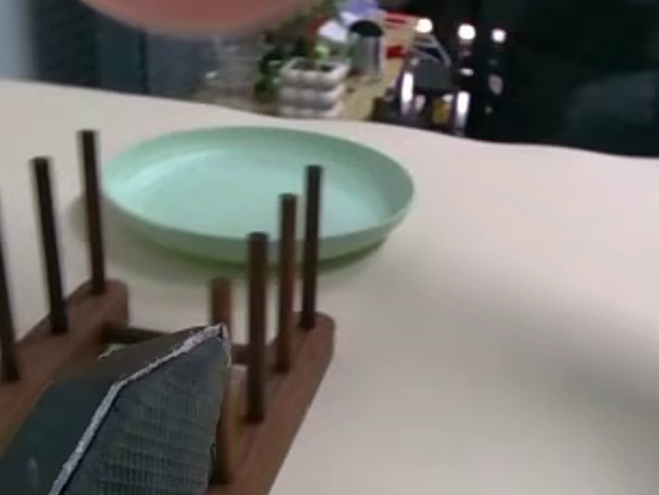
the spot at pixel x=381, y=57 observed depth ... 153.6 cm
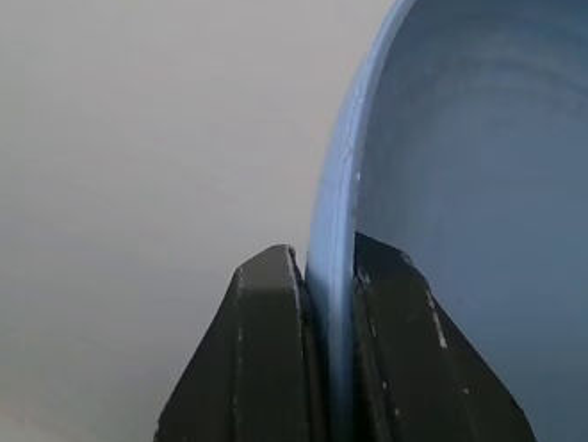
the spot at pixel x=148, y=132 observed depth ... 79.3 cm
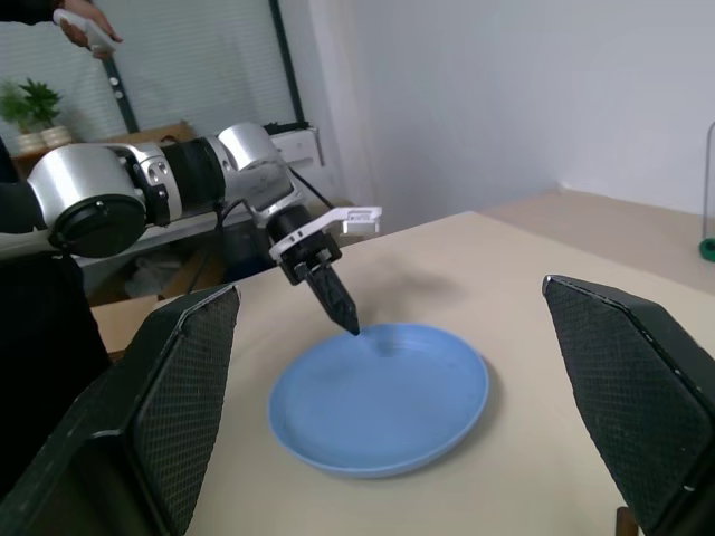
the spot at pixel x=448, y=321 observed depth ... 48.5 cm
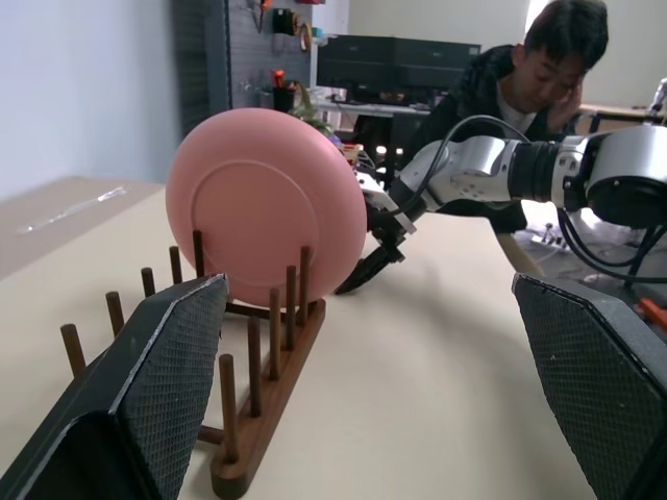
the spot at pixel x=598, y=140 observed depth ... 35.0 cm
